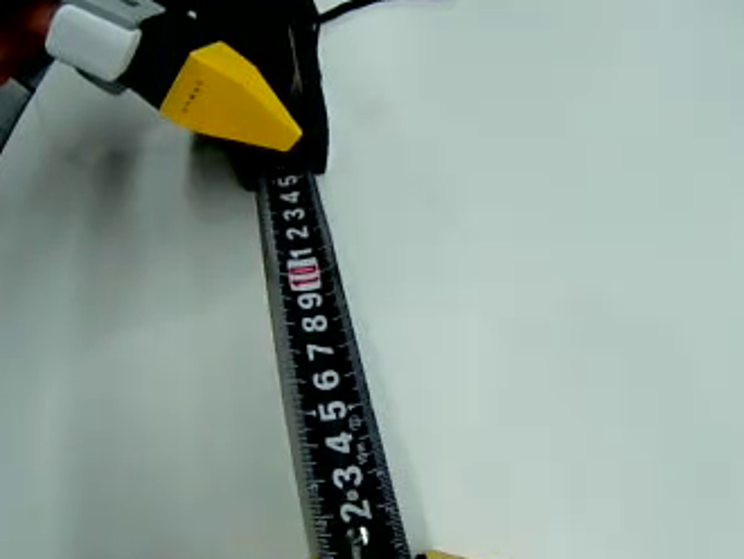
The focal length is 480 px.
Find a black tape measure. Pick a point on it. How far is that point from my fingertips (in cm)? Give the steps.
Where the fingertips would meet: pixel (392, 553), depth: about 12.5 cm
Black tape measure: pixel (348, 487), depth: about 12.0 cm
Ahead = object depth - fingertip depth = 12.0 - 12.5 = -0.5 cm
Right of the fingertips: about -1.2 cm
Down from the fingertips: about -2.2 cm
Distance = sqrt(ahead^2 + right^2 + down^2) = sqrt((-0.5)^2 + (-1.2)^2 + (-2.2)^2) = 2.6 cm
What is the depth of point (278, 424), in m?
0.145
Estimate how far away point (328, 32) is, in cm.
25.8
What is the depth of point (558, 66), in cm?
23.3
